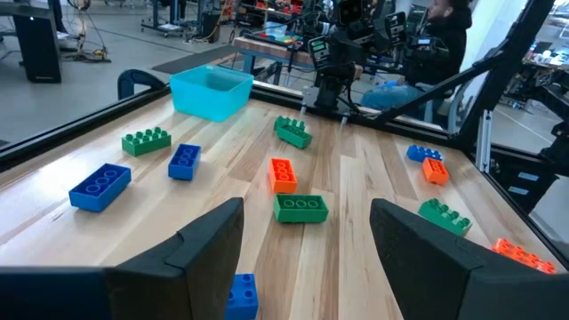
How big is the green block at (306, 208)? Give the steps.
Physical span ~ 6.9 cm
Opposite edges: (273, 208), (327, 208)
Apparent span = 327 - 273 = 54 px
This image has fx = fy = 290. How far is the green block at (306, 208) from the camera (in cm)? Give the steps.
Distance from the camera = focal length * physical span / apparent span = 290 * 6.9 / 54 = 37.1 cm
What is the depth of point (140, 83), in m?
0.63
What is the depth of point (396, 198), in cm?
46.6
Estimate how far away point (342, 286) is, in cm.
29.6
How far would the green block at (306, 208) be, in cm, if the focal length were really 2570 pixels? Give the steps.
Distance from the camera = focal length * physical span / apparent span = 2570 * 6.9 / 54 = 328.4 cm
